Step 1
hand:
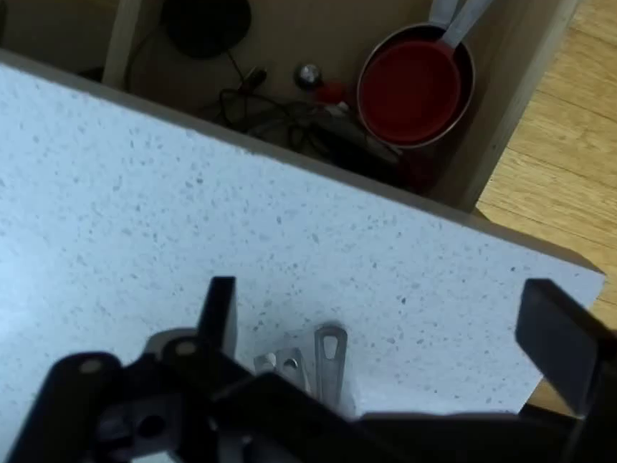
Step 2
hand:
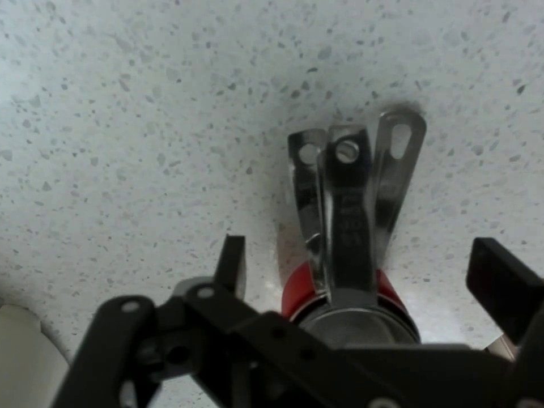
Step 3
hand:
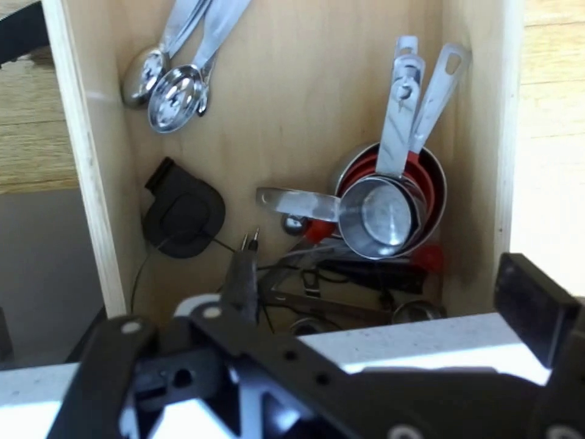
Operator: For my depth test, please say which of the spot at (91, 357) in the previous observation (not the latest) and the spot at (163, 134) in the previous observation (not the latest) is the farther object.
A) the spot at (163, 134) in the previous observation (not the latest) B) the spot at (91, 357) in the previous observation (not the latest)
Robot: A
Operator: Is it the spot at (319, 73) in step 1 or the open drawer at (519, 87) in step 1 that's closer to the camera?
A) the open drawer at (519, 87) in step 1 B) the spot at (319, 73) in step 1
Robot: A
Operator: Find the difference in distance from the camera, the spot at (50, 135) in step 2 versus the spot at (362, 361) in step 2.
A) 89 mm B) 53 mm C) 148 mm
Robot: A
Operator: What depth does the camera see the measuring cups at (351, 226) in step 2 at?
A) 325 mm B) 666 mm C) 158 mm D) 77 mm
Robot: C
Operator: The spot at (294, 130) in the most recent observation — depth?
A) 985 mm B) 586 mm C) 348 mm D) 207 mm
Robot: C
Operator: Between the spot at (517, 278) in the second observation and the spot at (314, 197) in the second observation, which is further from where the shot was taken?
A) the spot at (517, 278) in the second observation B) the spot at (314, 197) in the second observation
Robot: B
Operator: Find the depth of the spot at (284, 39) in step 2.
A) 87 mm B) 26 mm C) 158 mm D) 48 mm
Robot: C
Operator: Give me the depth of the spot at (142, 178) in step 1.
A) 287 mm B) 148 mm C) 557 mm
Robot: A
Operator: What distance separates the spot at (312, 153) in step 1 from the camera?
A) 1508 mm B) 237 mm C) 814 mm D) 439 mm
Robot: D
